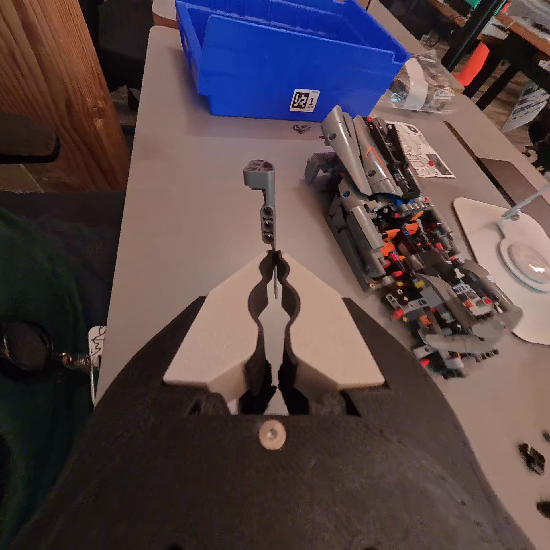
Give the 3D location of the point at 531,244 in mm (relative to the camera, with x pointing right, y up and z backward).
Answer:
(386, 46, -347)

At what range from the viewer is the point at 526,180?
0.458m

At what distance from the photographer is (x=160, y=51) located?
1.227 feet

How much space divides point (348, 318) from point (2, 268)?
222 millimetres

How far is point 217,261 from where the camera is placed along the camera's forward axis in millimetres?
223

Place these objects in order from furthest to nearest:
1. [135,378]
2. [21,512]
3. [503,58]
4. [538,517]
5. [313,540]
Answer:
1. [503,58]
2. [538,517]
3. [21,512]
4. [135,378]
5. [313,540]

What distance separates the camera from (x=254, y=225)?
25.4 centimetres

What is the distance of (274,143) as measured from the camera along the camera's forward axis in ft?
1.086

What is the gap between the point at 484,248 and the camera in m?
0.319

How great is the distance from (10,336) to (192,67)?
14.08 inches

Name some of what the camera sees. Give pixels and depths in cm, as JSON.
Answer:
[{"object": "half-built model", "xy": [402, 238], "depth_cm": 25.4}]

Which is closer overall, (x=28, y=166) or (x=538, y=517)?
(x=538, y=517)

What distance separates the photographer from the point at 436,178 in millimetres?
386

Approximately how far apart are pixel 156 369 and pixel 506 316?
26.4cm

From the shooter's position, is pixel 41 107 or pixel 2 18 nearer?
pixel 2 18

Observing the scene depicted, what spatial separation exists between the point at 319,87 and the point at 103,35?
829mm

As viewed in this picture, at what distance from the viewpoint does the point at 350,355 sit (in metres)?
0.071

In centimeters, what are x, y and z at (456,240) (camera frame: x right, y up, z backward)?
(25.3, 4.8, -32.1)
